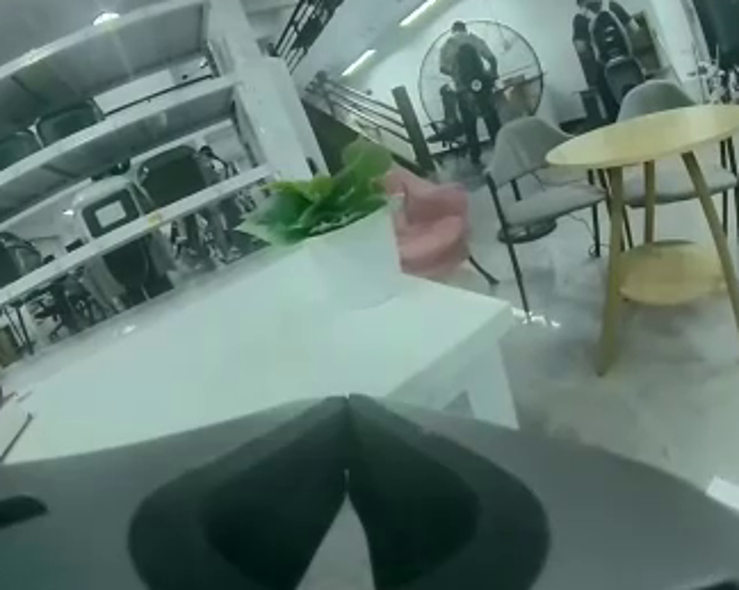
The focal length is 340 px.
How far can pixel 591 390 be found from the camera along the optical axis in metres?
1.034

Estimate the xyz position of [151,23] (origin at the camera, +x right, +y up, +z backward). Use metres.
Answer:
(-0.945, 1.144, -1.016)

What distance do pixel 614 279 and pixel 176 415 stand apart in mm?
1131

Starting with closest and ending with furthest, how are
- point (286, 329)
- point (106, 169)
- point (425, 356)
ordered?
point (425, 356), point (286, 329), point (106, 169)

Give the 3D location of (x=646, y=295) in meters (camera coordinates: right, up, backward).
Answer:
(0.806, -0.032, -0.877)

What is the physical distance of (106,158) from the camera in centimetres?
135.3

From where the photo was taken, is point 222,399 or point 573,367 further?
point 573,367

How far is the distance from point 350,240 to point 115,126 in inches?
51.26

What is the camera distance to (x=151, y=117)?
111.0 cm

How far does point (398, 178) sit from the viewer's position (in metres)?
1.900

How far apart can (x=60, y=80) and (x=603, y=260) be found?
9.327 ft

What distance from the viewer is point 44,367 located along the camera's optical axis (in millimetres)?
1238

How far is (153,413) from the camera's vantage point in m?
0.364

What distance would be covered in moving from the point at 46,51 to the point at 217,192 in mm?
952

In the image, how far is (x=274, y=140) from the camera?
66.34 inches

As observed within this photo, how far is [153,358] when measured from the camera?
0.509 meters

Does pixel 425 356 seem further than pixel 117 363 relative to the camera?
No

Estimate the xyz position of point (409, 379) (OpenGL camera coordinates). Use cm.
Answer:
(3.0, -6.3, -26.0)

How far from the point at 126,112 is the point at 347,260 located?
1311 millimetres

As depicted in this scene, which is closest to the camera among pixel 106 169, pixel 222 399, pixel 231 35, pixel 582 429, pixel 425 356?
pixel 425 356

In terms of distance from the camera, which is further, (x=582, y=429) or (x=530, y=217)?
(x=530, y=217)

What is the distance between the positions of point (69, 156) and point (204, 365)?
4.396 feet

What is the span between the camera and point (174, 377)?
43.1cm
